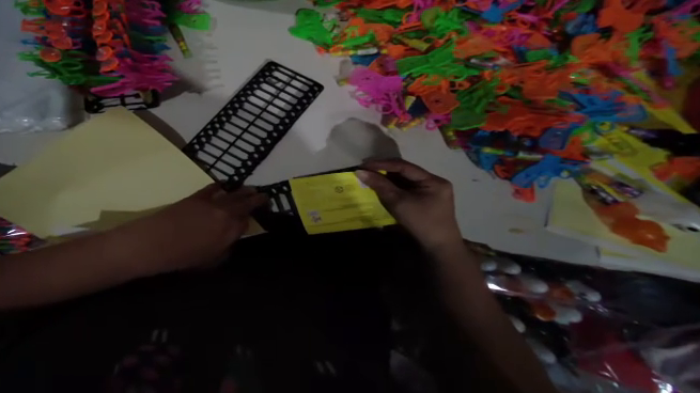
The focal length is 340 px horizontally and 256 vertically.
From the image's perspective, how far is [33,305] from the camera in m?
0.188

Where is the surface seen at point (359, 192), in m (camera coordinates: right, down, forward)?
(0.008, -0.006, 0.391)

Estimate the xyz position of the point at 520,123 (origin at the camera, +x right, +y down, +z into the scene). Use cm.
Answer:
(17.6, -10.9, 43.7)

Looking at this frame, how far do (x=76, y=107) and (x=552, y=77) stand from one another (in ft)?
1.863

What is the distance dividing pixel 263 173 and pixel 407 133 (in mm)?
188

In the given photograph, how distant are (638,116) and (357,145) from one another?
1.152 ft

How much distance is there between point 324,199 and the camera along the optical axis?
0.387 meters

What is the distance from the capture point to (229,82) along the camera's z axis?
362 millimetres

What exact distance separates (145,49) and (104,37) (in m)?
0.049

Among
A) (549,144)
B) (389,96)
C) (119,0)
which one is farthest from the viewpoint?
(549,144)

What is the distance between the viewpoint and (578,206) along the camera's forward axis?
1.723ft

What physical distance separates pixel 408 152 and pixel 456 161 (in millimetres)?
57

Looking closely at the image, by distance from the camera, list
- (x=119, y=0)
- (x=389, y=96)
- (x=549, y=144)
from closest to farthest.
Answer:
(x=119, y=0) < (x=389, y=96) < (x=549, y=144)

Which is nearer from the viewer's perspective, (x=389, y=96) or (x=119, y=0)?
(x=119, y=0)

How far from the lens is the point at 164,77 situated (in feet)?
0.829

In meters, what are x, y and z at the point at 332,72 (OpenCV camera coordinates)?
(-0.014, -0.203, 0.413)

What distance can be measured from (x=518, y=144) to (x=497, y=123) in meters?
0.063

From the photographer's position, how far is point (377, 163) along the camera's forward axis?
1.231 ft

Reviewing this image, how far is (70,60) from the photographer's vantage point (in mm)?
202

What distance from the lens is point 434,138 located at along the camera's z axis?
0.459 m

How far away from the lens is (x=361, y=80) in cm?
40.8

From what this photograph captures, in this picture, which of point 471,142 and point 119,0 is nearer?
point 119,0
